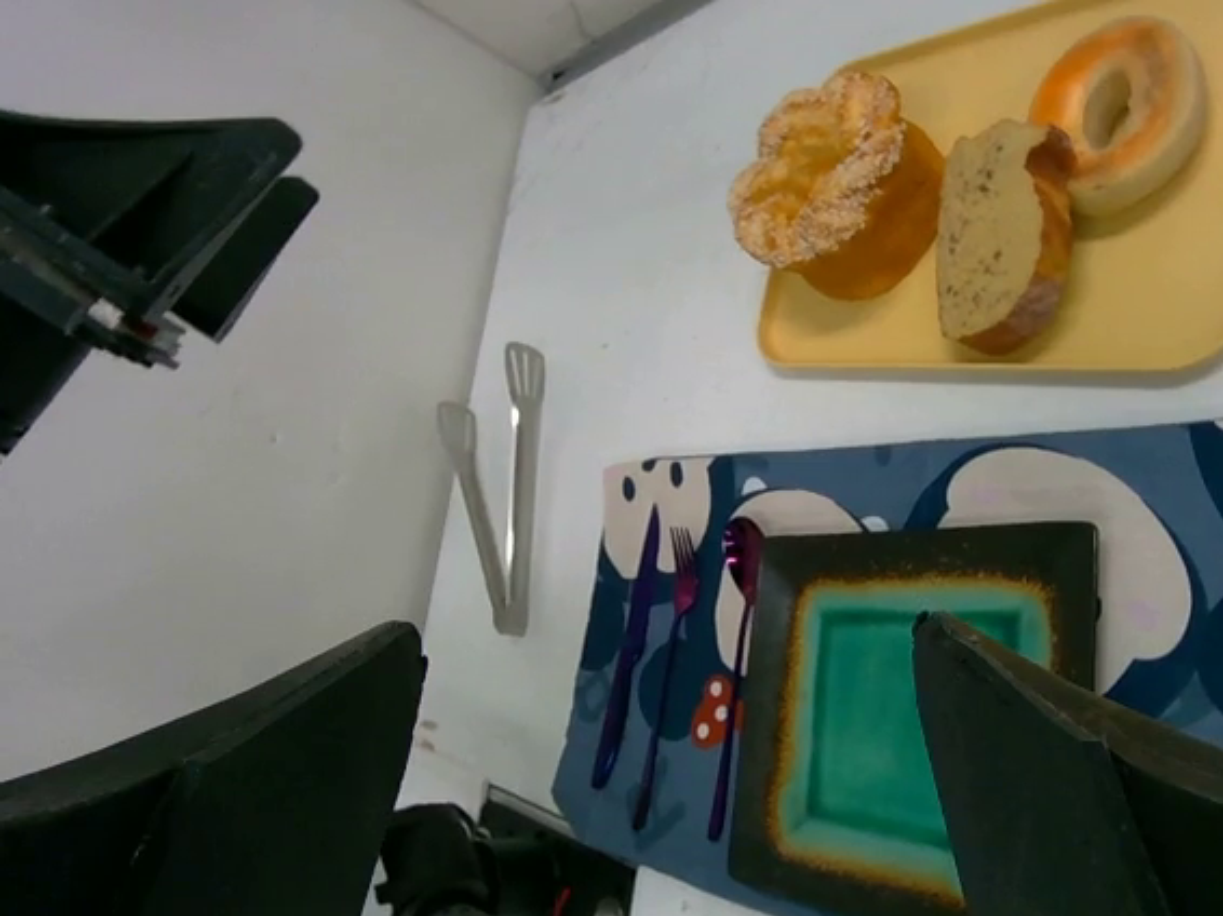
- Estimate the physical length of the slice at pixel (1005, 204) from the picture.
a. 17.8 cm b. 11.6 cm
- b. 11.6 cm
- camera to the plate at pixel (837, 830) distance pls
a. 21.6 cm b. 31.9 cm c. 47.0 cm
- c. 47.0 cm
